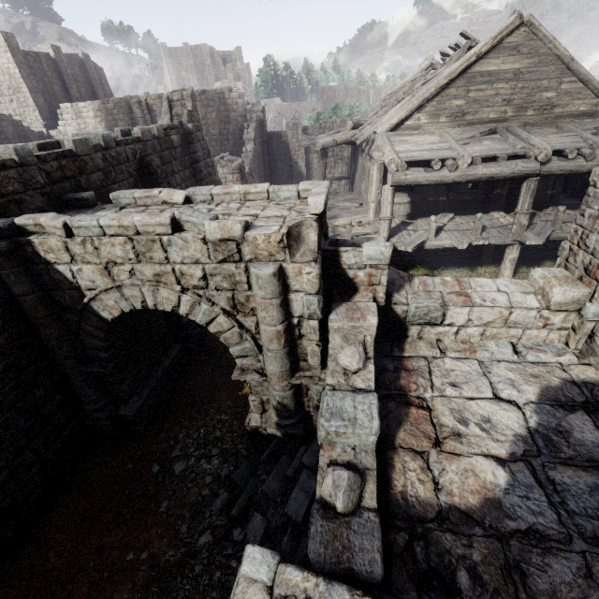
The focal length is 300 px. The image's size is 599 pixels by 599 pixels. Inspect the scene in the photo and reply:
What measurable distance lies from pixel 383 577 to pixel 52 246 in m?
6.43

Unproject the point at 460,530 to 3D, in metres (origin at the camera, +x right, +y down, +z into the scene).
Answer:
(1.82, 2.62, 3.40)

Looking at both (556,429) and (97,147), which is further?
(97,147)

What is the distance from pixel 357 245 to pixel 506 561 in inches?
192

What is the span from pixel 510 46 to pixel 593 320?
10013mm

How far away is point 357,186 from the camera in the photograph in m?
16.3

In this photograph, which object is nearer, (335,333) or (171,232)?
(171,232)

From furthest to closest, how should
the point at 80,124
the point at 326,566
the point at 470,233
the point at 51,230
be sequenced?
1. the point at 80,124
2. the point at 470,233
3. the point at 51,230
4. the point at 326,566

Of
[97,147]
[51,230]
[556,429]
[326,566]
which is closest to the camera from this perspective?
[326,566]

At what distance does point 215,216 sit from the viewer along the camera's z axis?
4547mm

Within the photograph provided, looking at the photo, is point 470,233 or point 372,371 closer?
point 372,371

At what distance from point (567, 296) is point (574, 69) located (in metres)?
10.1

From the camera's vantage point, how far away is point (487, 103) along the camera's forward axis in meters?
10.7

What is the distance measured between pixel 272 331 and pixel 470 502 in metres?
3.40

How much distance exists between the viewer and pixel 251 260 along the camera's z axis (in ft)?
14.8

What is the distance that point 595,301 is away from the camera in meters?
5.00

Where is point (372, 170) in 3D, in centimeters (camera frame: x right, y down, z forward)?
(285, -499, 1160)

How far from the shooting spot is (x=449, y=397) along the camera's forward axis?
4898 millimetres

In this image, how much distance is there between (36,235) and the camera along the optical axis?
16.2ft

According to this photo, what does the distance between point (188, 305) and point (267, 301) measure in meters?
1.48

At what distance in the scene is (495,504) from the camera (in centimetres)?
359

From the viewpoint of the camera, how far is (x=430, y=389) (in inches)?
199

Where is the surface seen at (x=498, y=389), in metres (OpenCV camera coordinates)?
(3.29, 1.49, 4.95)
